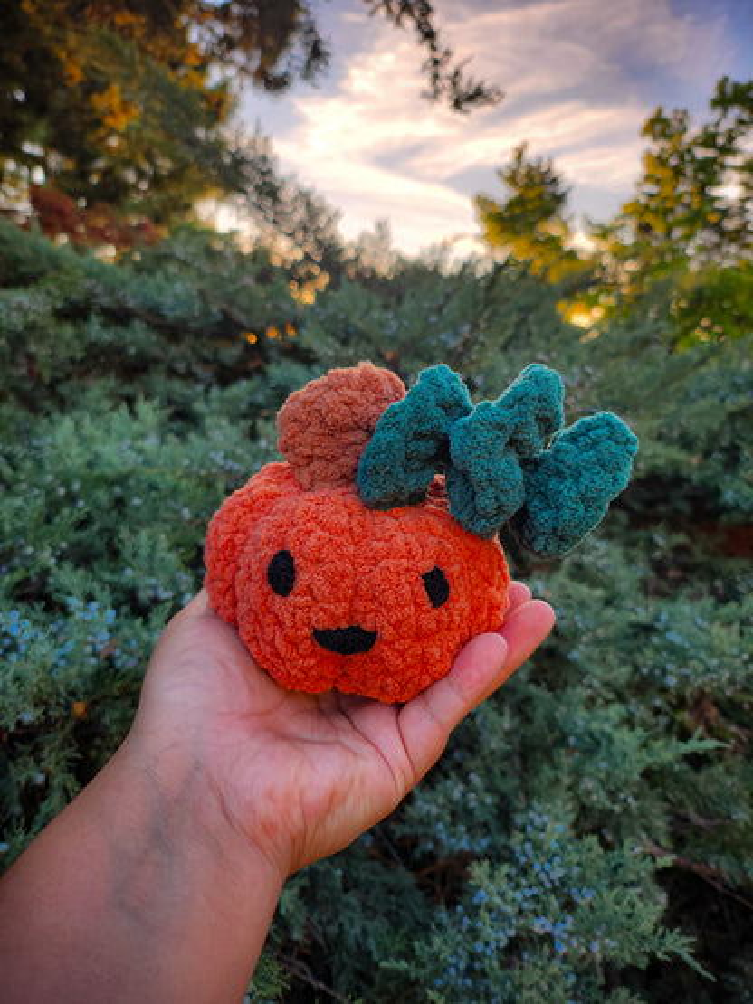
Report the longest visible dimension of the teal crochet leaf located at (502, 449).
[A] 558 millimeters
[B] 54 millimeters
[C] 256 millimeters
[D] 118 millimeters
[B] 54 millimeters
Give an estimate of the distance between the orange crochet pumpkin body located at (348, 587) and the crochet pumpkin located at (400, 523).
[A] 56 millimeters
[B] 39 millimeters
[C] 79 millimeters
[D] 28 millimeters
[D] 28 millimeters
